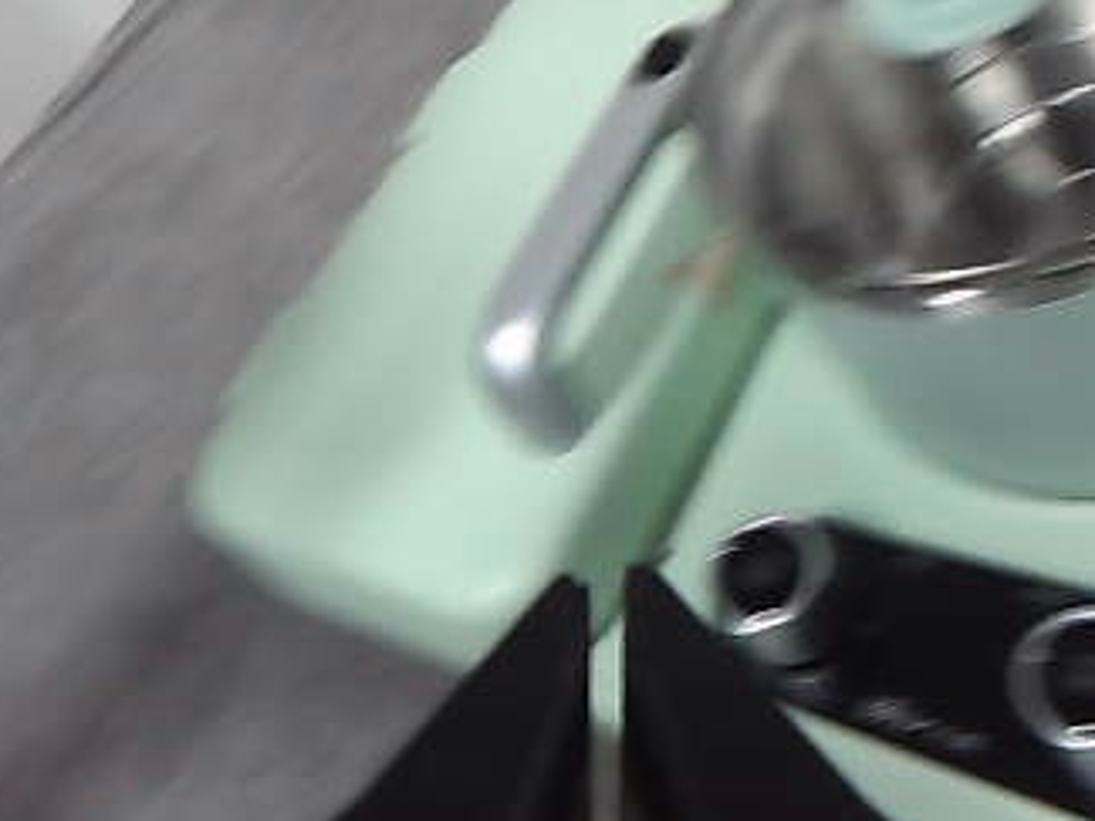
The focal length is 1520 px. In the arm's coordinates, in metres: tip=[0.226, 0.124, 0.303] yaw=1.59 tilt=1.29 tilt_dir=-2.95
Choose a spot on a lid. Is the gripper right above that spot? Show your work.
Lid: pixel (1062, 42)
Where the gripper would land: below the image
Gap right in the image ≈ 0.047 m
Gap up in the image ≈ 0.229 m
Image right, in the arm's axes = (cos(yaw), sin(yaw)) = (cos(1.59), sin(1.59)) = (-0.019, 1.000)
Image up, in the arm's axes = (-sin(yaw), cos(yaw)) = (-1.000, -0.019)
Move = gap right × image right + gap up × image up = 0.047 × (-0.019, 1.000) + 0.229 × (-1.000, -0.019) = (-0.230, 0.043) m
New position = tip + move = (0.226, 0.124) + (-0.230, 0.043) = (-0.004, 0.167) m
Length of the move = √((-0.230)² + 0.043²) = 0.234 m
Lined up (within 0.02 m)? 0.234 ≥ 0.02, so no
